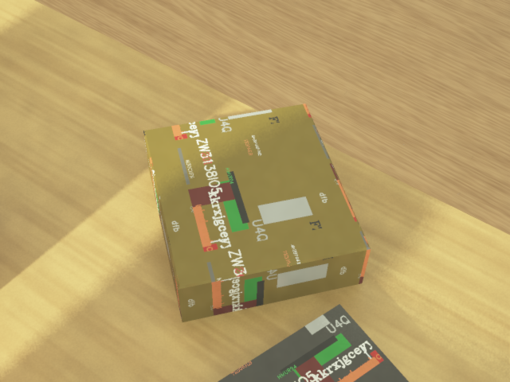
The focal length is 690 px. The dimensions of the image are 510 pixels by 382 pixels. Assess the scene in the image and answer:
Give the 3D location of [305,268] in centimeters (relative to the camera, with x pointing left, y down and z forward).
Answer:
(-2.0, 3.1, 27.8)

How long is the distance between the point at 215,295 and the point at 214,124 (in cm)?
8.7

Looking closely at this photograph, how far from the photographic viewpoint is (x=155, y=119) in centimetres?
36.3

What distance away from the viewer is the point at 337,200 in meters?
0.29

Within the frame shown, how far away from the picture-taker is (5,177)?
1.101 ft

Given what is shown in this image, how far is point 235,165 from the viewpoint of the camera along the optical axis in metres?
0.31

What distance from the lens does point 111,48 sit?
40.1 cm

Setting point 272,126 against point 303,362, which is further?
point 272,126

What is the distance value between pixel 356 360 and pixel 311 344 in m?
0.02

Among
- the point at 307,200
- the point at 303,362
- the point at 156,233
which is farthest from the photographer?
the point at 156,233

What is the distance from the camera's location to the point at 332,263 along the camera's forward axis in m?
0.28

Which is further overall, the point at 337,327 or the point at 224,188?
the point at 224,188

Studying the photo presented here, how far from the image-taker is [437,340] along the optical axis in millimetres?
283

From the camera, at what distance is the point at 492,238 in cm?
31.7

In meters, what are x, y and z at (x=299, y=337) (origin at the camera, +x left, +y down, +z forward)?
(-0.017, 0.056, 0.265)

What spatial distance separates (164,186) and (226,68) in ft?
3.48

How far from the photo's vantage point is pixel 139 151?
1.142 ft

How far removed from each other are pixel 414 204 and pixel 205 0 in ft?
4.04

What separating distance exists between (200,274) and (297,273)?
0.130 ft

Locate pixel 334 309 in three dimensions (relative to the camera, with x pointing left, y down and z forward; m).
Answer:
(-0.031, 0.047, 0.273)

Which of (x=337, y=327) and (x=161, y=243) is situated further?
(x=161, y=243)

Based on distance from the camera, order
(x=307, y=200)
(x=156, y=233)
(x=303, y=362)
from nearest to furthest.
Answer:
(x=303, y=362) → (x=307, y=200) → (x=156, y=233)
